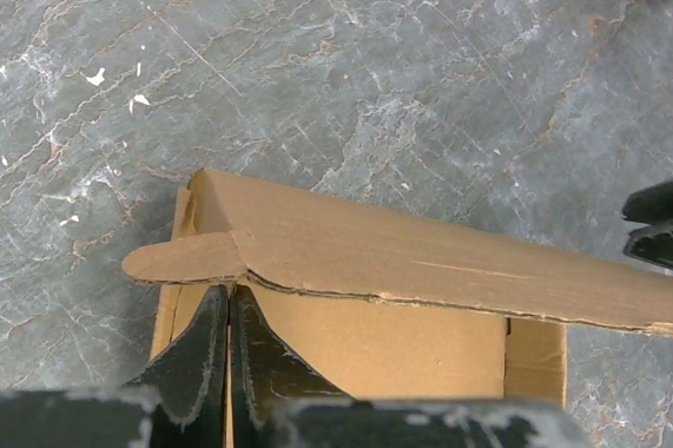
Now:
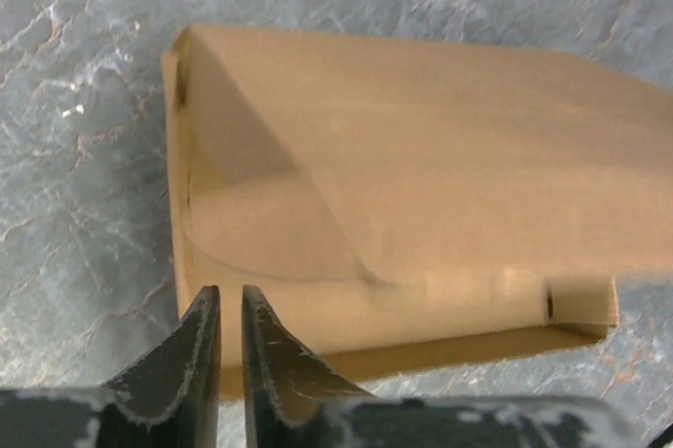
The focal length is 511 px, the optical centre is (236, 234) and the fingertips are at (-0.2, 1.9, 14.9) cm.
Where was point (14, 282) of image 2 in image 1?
[16, 375]
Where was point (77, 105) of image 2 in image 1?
[72, 215]
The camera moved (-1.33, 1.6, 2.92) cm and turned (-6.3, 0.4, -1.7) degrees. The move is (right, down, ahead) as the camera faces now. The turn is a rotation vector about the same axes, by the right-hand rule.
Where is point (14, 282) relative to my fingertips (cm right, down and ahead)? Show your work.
In image 1: (16, 375)
Lens distortion: small
Without the rotation = (16, 375) rotated by (6.3, -0.4, 1.7) degrees = (14, 310)
Parallax in y = 310 - 282 = 28 px
Pixels from centre = 310 - 234 = 76 px
Depth = (focal length · move down - pixels from centre · move ahead) / parallax = (511 · 1.6 - 76 · 2.92) / 28 = (817.6 - 221.92) / 28 = 595.68 / 28 = 21.3 cm
Right of the camera = (x - centre x) · depth / focal length = (14 - 236) · 21.3 / 511 = -9.3 cm
Down from the camera = (y - centre y) · depth / focal length = (282 - 234) · 21.3 / 511 = 2.0 cm
From the fingertips = (right, down, depth) - fingertips = (-9.3, 2.0, 21.3) - (-0.2, 1.9, 14.9) = (-9.1, 0.1, 6.4) cm
Would the fingertips close on that exact spot? no
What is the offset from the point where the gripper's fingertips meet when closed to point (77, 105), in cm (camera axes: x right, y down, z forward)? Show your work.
In image 1: (72, 215)
Lens distortion: small
Without the rotation = (72, 215) rotated by (6.3, -0.4, 1.7) degrees = (68, 153)
Parallax in y = 153 - 105 = 48 px
Pixels from centre = 153 - 234 = -81 px
Depth = (focal length · move down - pixels from centre · move ahead) / parallax = (511 · 1.6 - (-81) · 2.92) / 48 = (817.6 - (-236.52)) / 48 = 1054.12 / 48 = 22.0 cm
Right of the camera = (x - centre x) · depth / focal length = (77 - 236) · 22.0 / 511 = -6.8 cm
Down from the camera = (y - centre y) · depth / focal length = (105 - 234) · 22.0 / 511 = -5.6 cm
From the fingertips = (right, down, depth) - fingertips = (-6.8, -5.6, 22.0) - (-0.2, 1.9, 14.9) = (-6.6, -7.5, 7.1) cm
Would the fingertips close on that exact spot? no
